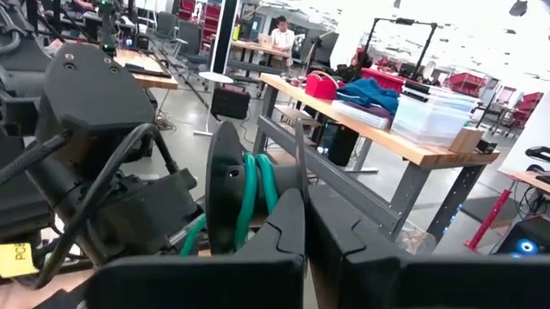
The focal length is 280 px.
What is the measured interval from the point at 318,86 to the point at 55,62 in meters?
1.429

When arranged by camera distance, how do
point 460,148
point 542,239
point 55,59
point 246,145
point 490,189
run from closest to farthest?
point 55,59 → point 460,148 → point 542,239 → point 246,145 → point 490,189

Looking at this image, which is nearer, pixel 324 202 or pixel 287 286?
pixel 287 286

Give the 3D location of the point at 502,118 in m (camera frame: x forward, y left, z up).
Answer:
(4.878, -3.975, 0.628)

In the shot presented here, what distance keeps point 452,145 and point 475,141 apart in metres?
0.138

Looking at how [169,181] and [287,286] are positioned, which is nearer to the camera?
[287,286]

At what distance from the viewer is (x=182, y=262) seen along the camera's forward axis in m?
0.034

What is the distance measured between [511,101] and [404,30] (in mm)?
2684

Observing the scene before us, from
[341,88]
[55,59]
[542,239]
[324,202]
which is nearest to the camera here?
[324,202]

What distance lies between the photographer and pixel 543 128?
12.490 ft

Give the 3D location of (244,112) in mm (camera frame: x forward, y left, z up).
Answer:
(4135, 454, 621)

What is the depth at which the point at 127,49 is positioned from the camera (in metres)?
2.601

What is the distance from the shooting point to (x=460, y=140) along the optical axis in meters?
1.155

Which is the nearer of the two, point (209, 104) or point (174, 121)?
point (174, 121)

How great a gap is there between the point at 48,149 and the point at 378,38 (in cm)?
441.7

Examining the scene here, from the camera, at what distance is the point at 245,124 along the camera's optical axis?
398.1cm

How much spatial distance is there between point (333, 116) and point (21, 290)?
1.225 metres

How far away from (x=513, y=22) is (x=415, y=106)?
505.8cm

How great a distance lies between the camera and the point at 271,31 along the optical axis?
531.8cm

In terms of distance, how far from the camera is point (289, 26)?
17.326 ft

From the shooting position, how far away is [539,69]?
4403mm

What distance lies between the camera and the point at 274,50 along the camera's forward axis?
497.1 centimetres

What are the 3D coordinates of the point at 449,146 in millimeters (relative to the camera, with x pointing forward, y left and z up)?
(1176, -734, 35)
